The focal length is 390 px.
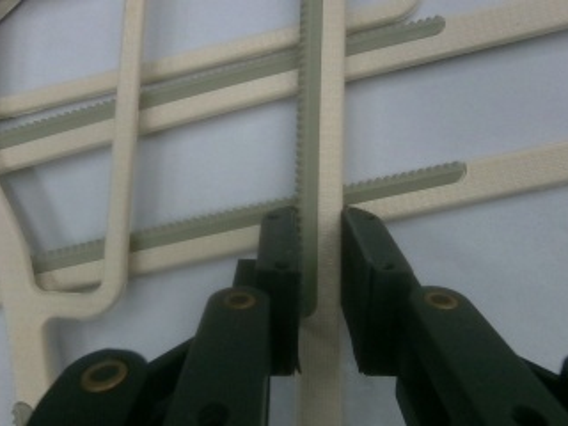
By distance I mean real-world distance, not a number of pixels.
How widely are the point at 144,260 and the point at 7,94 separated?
0.073m

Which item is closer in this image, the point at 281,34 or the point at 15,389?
the point at 15,389

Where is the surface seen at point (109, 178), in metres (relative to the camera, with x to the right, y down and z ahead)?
(-0.054, -0.011, 0.119)

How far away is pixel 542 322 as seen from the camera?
0.110 meters

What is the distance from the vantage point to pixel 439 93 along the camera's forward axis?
0.385 feet

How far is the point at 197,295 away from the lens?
118 mm

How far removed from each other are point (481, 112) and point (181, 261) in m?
0.101

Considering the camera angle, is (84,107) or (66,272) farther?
(84,107)

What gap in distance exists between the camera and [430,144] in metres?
0.116

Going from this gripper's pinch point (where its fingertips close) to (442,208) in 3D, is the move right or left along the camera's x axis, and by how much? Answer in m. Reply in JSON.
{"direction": "right", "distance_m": 0.039}

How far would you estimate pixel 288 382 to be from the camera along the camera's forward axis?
0.093m

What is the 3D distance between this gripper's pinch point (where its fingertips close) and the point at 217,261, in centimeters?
3.0

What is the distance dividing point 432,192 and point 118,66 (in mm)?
106

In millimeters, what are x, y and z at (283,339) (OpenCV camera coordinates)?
(0, 24, 72)

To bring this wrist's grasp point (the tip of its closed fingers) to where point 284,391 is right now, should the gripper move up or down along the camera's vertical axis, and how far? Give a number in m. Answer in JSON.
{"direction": "down", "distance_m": 0.037}

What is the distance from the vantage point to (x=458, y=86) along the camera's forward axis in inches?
4.61

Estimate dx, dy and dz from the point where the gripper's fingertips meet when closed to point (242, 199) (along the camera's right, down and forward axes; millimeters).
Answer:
(-21, -11, 6)

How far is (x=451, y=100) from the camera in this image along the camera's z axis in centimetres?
11.7

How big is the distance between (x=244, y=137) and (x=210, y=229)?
30 mm

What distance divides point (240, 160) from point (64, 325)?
2.60 inches

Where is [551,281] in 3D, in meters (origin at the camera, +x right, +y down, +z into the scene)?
(0.077, 0.020, 0.111)

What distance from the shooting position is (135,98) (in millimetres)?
122

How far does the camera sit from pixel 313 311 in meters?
0.093

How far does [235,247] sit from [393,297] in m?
0.058

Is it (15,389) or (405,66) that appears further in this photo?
(405,66)
